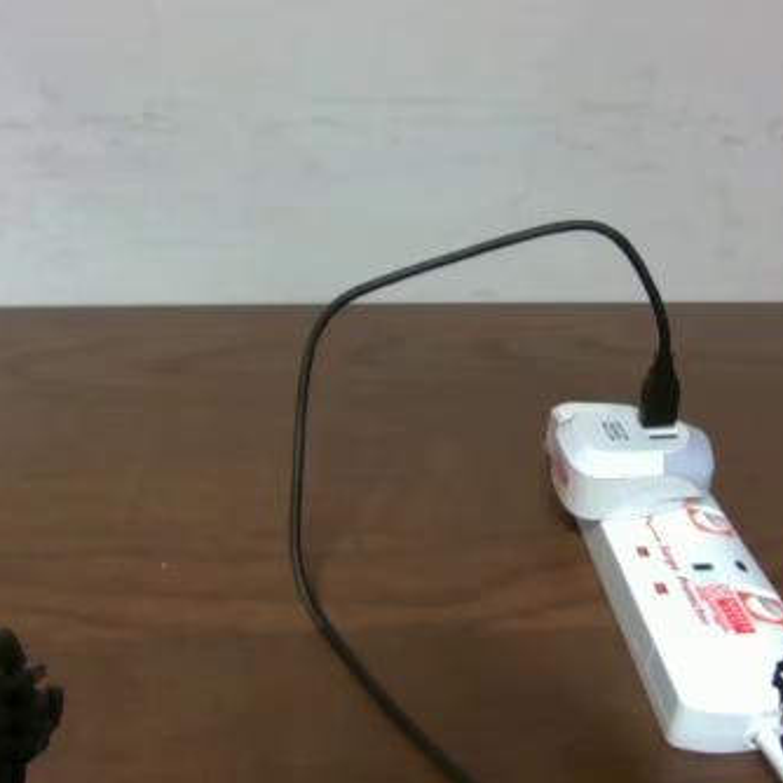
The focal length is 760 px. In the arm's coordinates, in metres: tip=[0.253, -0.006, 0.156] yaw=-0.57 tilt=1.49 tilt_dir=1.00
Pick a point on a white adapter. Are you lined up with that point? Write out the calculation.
White adapter: pixel (622, 458)
Spot straight below the gripper: below the picture
Gap right in the picture ≈ 0.097 m
Gap up in the picture ≈ 0.220 m
Picture right, in the arm's axes = (cos(yaw), sin(yaw)) = (cos(-0.57), sin(-0.57)) = (0.842, -0.540)
Picture up, in the arm's axes = (-sin(yaw), cos(yaw)) = (0.540, 0.842)
Move = gap right × picture right + gap up × picture up = 0.097 × (0.842, -0.540) + 0.220 × (0.540, 0.842) = (0.200, 0.133) m
Goal = tip + move = (0.253, -0.006) + (0.200, 0.133) = (0.453, 0.127) m
Distance to move = √(0.200² + 0.133²) = 0.240 m
Lined up (within 0.02 m)? 0.240 ≥ 0.02, so no
